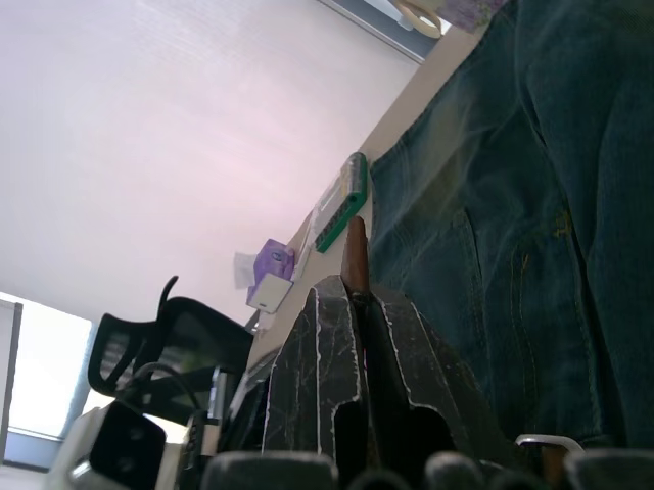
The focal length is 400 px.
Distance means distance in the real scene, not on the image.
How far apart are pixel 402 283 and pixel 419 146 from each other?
0.581 feet

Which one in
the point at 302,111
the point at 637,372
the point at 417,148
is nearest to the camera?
the point at 637,372

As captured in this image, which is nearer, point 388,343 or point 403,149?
point 388,343

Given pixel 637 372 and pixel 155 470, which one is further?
pixel 155 470

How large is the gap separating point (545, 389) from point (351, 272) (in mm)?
162

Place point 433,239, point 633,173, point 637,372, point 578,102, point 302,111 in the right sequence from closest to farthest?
point 637,372, point 633,173, point 578,102, point 433,239, point 302,111

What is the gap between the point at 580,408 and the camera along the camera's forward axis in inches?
6.99

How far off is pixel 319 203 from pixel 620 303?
61.8 centimetres

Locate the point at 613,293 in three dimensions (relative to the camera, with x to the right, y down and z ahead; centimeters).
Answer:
(12.9, 2.1, 18.2)

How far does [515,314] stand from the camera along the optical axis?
23.3 centimetres

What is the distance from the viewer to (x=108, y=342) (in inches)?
44.65

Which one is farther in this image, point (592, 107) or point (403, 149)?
point (403, 149)

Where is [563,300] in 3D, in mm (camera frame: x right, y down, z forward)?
(121, 28, 207)

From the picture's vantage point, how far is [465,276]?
0.291 m

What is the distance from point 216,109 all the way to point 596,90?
82.9 centimetres

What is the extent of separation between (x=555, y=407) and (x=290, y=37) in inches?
30.88

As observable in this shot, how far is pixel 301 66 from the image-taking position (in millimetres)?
811

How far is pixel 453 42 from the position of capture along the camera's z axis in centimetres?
49.0

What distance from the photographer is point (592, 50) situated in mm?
236

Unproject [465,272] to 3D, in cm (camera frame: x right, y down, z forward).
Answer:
(9.9, 1.9, 29.3)

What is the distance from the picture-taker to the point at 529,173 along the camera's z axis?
26.9cm

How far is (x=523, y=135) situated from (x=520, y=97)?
2.7 cm

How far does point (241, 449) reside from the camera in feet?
0.648
